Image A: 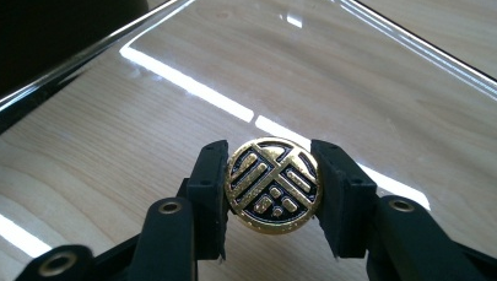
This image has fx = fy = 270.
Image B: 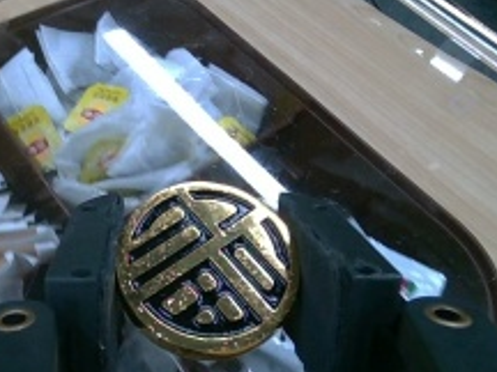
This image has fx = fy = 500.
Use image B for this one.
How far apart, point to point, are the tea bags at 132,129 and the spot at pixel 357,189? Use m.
Close to 0.111 metres.
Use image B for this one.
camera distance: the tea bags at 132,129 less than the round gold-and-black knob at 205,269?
no
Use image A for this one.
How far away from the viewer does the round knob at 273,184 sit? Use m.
It's about 0.087 metres away.
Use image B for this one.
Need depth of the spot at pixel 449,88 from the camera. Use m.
About 0.377 metres from the camera.
